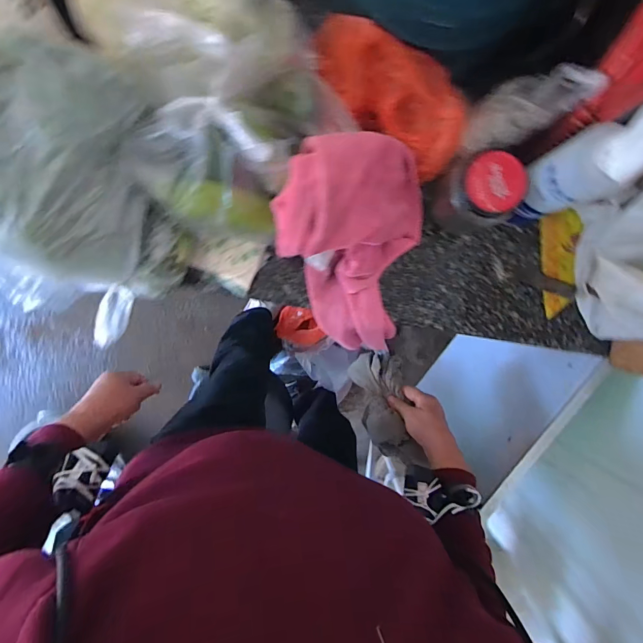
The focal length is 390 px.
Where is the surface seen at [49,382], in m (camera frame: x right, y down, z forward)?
(-0.908, 0.202, 1.293)

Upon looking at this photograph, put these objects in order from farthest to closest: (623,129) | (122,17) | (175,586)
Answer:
(122,17) > (623,129) > (175,586)

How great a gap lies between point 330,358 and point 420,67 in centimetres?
87.9

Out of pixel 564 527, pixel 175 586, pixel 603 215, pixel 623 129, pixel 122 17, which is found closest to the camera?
pixel 175 586

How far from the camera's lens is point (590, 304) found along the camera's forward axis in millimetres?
522

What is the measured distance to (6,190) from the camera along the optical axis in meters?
0.326

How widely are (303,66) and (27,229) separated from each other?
14.56 inches

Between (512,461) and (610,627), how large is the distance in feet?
0.974

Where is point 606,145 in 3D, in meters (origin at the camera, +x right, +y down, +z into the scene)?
(0.249, -0.154, 0.339)

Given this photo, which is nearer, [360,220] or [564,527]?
[360,220]

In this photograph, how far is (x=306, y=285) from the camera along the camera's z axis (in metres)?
0.523

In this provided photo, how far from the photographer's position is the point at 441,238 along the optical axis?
0.532m

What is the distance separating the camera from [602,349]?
0.557 metres

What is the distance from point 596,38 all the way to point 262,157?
1.198 ft

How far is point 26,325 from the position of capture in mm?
1272

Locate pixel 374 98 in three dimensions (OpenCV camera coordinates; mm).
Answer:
(61, -261, 453)

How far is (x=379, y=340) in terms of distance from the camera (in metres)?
0.558

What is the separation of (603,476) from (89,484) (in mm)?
768

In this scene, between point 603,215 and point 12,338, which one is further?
point 12,338

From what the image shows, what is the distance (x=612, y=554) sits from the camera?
2.094 ft

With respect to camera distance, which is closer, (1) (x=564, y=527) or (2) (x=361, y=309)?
(2) (x=361, y=309)

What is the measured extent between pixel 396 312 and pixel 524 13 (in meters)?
0.342

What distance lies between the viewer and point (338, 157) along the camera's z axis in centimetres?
36.9
